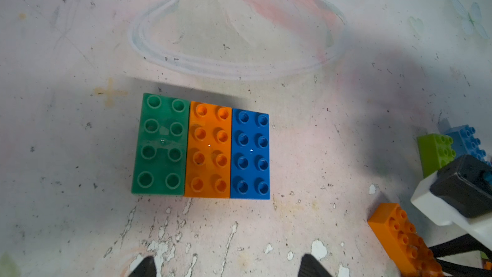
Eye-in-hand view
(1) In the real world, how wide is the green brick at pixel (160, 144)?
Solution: 32 millimeters
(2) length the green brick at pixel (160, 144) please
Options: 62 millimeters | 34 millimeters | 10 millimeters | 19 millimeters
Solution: 62 millimeters
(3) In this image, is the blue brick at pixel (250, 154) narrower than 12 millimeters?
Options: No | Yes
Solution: No
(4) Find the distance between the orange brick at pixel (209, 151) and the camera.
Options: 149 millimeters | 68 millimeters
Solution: 149 millimeters
